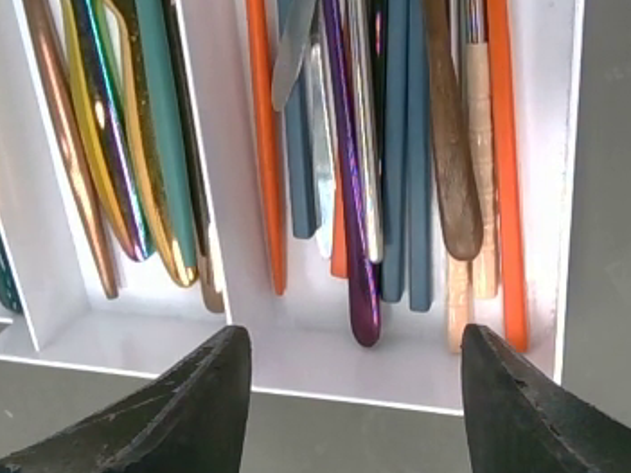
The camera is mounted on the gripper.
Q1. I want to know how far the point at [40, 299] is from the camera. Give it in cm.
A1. roughly 26.1cm

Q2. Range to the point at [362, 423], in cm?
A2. roughly 27.3cm

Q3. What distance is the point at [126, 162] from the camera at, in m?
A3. roughly 0.245m

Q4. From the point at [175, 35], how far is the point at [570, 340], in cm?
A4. roughly 16.0cm

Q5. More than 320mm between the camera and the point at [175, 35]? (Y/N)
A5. N

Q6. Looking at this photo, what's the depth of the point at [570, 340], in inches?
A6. roughly 9.0in

